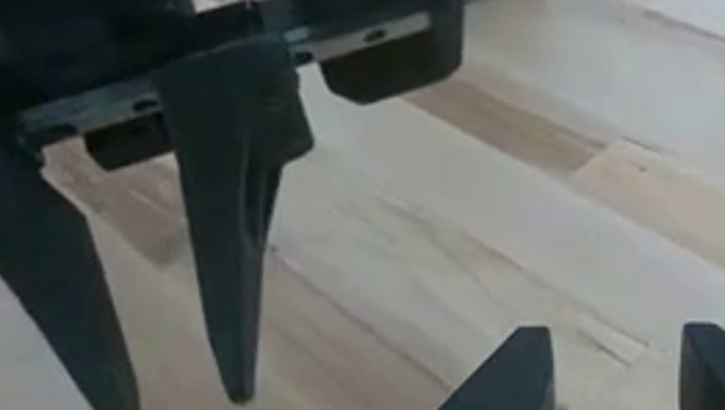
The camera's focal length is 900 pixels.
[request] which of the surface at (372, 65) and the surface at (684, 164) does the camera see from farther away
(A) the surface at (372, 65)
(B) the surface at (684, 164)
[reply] (B) the surface at (684, 164)
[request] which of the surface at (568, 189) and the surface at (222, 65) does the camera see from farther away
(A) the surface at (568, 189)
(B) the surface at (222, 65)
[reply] (A) the surface at (568, 189)
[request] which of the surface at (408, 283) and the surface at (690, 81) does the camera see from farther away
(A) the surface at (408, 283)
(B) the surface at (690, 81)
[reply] (B) the surface at (690, 81)
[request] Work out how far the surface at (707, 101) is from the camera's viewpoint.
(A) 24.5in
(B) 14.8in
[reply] (B) 14.8in
